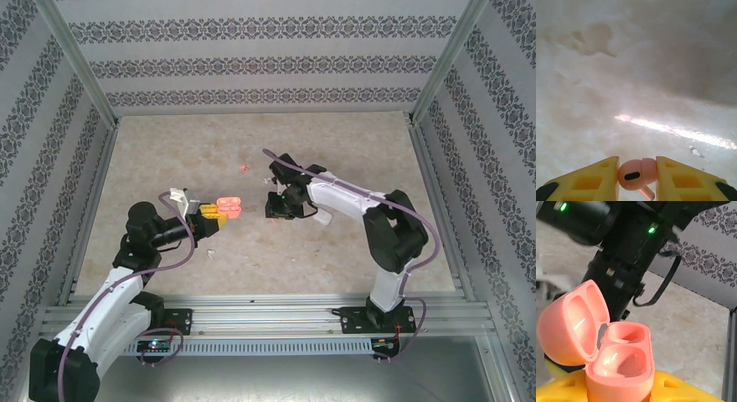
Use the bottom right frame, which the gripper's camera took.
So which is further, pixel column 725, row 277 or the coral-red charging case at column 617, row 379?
pixel column 725, row 277
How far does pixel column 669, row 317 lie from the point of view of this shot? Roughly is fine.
0.59 m
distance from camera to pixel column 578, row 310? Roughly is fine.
0.09 m
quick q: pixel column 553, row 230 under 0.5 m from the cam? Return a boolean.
false
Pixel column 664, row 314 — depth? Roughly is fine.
0.60 m
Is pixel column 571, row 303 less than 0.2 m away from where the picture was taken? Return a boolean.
true
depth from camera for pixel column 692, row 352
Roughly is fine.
0.51 m
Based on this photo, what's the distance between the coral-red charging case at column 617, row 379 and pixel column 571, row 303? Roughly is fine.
0.03 m
